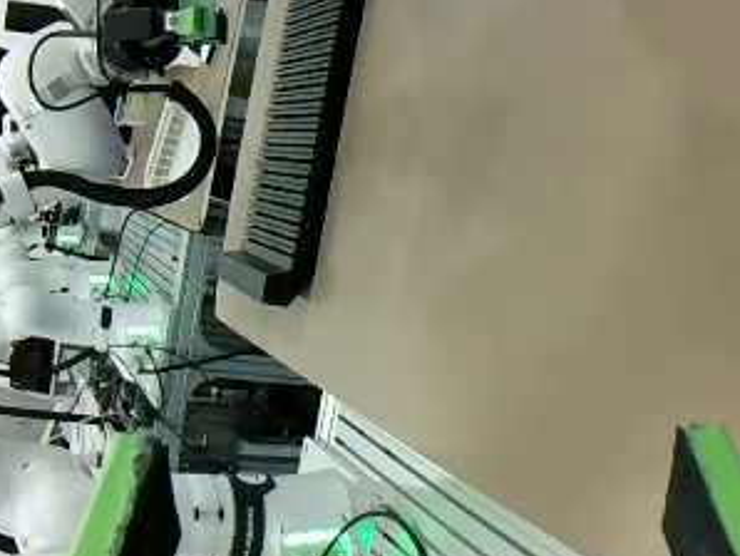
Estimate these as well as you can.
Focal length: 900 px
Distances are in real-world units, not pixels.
Query: Please give distance of the spot at pixel (535, 219) from the spot at pixel (376, 78).
Result: 0.306m
Query: farther from camera: the spot at pixel (473, 428) or the spot at pixel (619, 343)?
Result: the spot at pixel (473, 428)
Query: How far does the camera sit from the spot at pixel (569, 385)?
Result: 0.506m
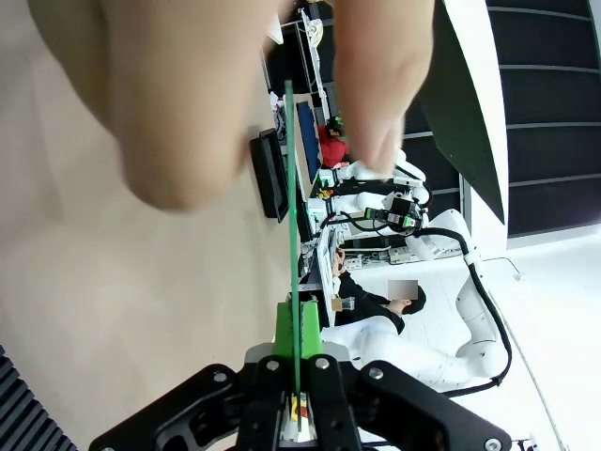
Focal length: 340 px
Query: Please give distance of the spot at pixel (511, 222) from the spot at pixel (303, 122).
Result: 4.074m
Query: farther from camera: the spot at pixel (119, 359) or the spot at pixel (83, 388)?
Result: the spot at pixel (119, 359)
Query: How far does the camera sit from the spot at pixel (303, 122)?
Result: 2.102m
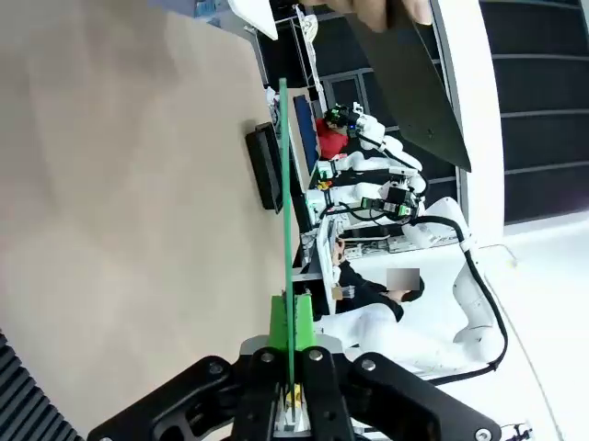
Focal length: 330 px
Query: Please give distance of the spot at pixel (501, 272) from the spot at pixel (497, 49).
Result: 3.082m
Query: farther from camera: the spot at pixel (55, 399) or the spot at pixel (441, 69)?
Result: the spot at pixel (441, 69)
Query: How far does the camera sit from the spot at pixel (497, 49)?
Result: 3.535m
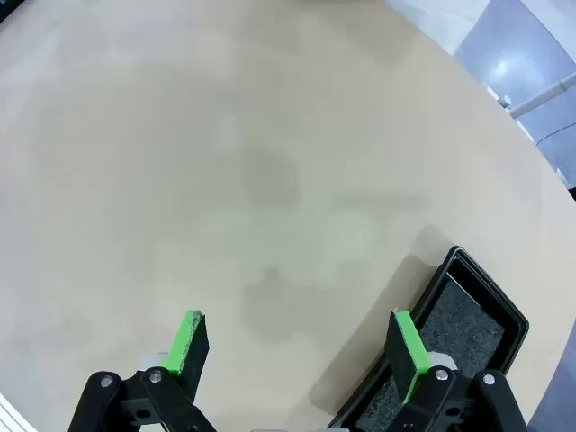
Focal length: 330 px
Query: Please give distance of the spot at pixel (448, 294) from the spot at pixel (237, 144).
Result: 0.227m
Query: How far does the camera sit from the spot at pixel (237, 144)?
Result: 0.259m
